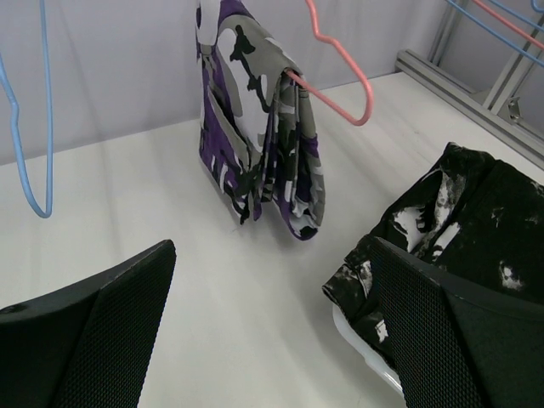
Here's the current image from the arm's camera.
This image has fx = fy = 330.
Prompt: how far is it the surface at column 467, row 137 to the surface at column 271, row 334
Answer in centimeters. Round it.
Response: roughly 60cm

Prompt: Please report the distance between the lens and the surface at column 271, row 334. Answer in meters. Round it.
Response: Roughly 0.45m from the viewpoint.

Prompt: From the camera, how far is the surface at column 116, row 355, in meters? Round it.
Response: It's about 0.10m away.

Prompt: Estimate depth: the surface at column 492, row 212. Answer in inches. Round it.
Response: It's roughly 15in from the lens.

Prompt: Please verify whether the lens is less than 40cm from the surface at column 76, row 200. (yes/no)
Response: No

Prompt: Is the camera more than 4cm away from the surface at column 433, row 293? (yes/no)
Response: Yes

